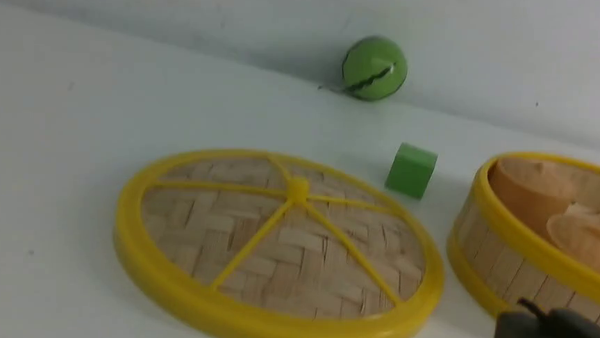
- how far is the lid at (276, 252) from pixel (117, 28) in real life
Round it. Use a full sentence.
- The real-world distance between pixel (117, 28) and the lid at (276, 252) is approximately 20 inches.
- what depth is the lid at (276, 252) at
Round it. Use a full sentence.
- The lid at (276, 252) is at a depth of 15 inches.
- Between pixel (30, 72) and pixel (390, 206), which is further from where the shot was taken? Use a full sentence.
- Of pixel (390, 206) and pixel (30, 72), the more distant from the viewpoint is pixel (30, 72).
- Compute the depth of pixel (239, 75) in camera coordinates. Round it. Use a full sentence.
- From where the picture was taken, pixel (239, 75) is about 28 inches away.
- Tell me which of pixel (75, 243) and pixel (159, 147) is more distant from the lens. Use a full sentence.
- Comparing pixel (75, 243) with pixel (159, 147), the object at greater depth is pixel (159, 147).
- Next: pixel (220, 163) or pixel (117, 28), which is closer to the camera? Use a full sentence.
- Of pixel (220, 163) and pixel (117, 28), the one in front from the camera's view is pixel (220, 163).
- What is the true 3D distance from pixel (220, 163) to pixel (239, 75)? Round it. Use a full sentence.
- The direct distance between pixel (220, 163) and pixel (239, 75) works out to 11 inches.
